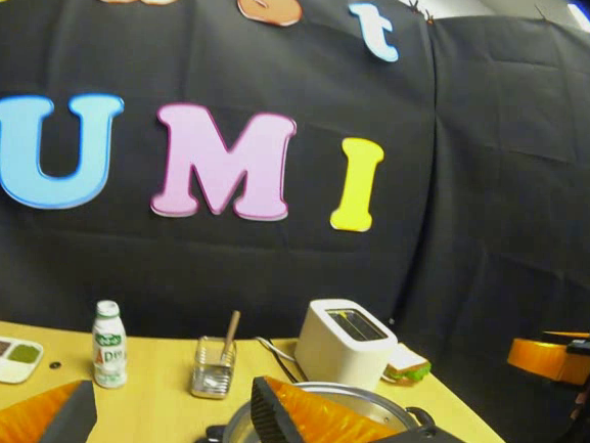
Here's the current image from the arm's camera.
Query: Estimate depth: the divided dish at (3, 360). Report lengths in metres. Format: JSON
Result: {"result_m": 0.403}
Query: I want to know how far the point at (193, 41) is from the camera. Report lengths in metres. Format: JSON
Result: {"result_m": 0.732}
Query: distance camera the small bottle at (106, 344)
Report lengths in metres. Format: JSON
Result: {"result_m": 0.460}
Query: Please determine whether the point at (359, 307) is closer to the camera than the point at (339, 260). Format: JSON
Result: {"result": true}
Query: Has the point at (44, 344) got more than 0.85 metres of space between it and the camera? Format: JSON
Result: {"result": false}
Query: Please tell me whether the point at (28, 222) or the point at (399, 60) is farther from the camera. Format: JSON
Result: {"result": "point at (399, 60)"}
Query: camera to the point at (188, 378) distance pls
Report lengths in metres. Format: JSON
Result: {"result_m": 0.588}
